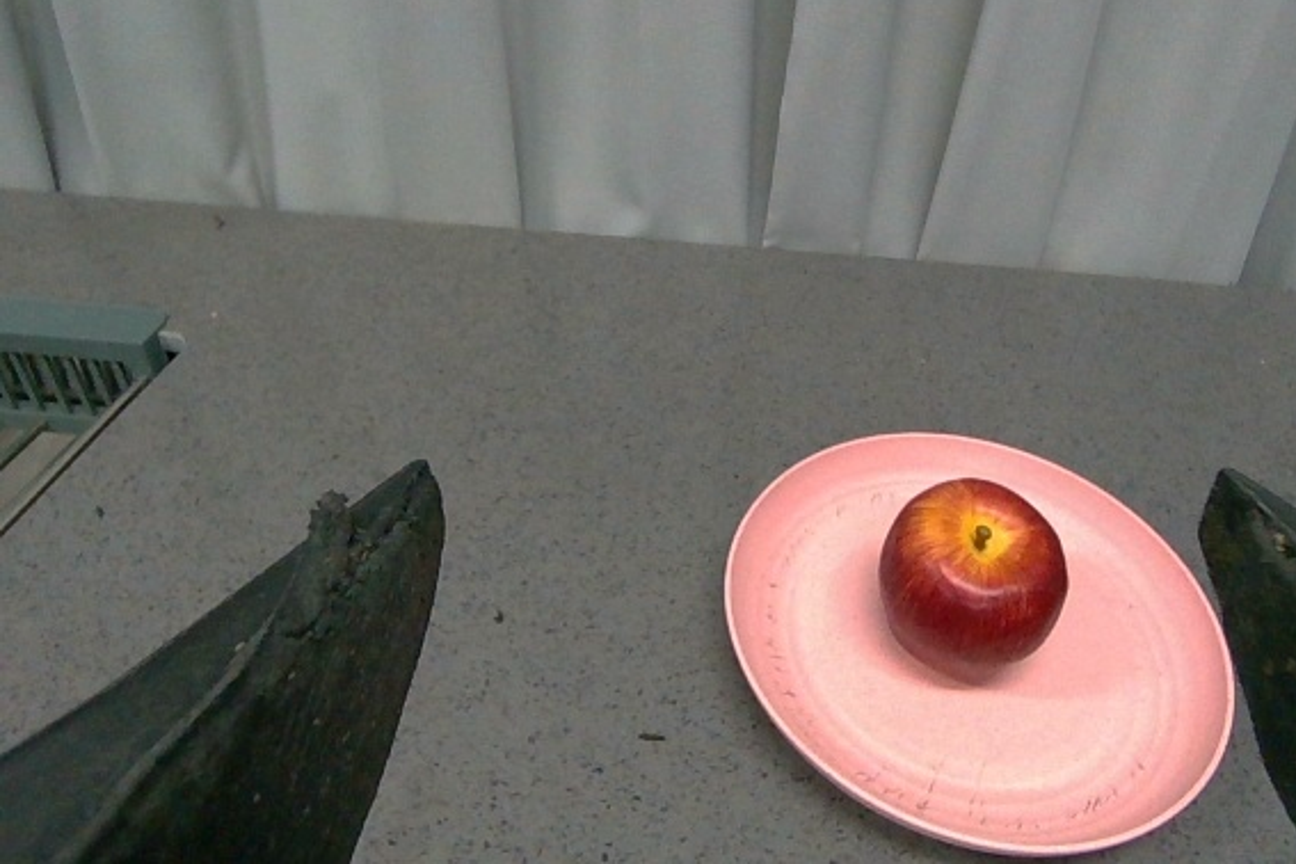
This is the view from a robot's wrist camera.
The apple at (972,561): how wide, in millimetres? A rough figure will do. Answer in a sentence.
The apple at (972,561) is roughly 74 millimetres across.
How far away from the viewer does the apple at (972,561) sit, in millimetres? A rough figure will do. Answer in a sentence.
Relative to the camera, the apple at (972,561) sits at a depth of 378 millimetres.
